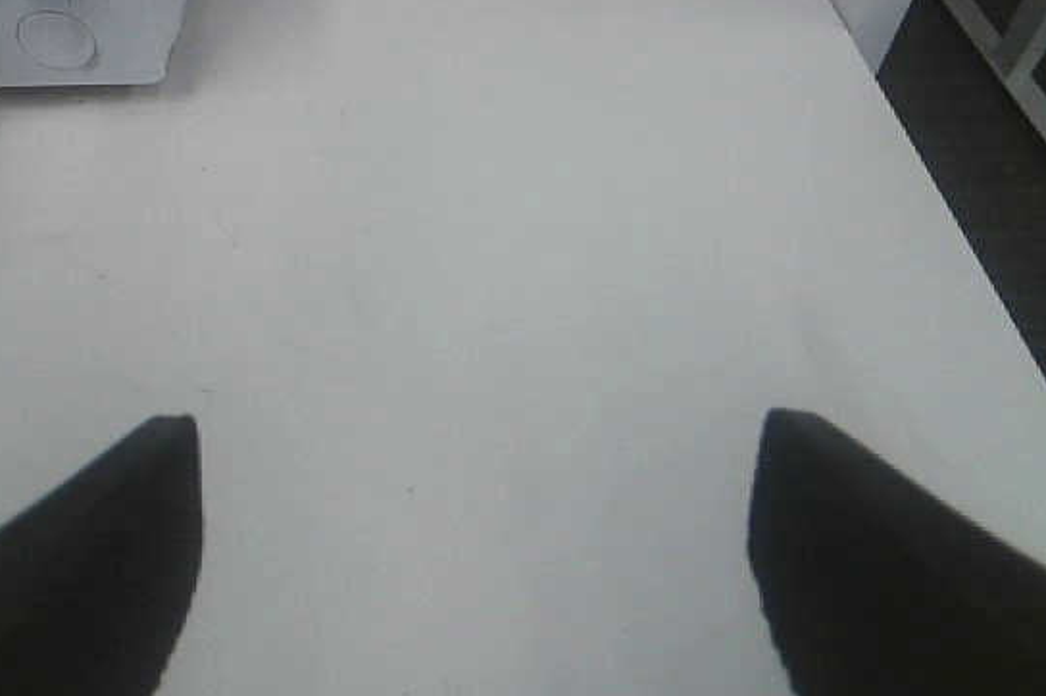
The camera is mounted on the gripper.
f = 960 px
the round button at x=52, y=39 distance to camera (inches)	19
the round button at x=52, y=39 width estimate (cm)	4
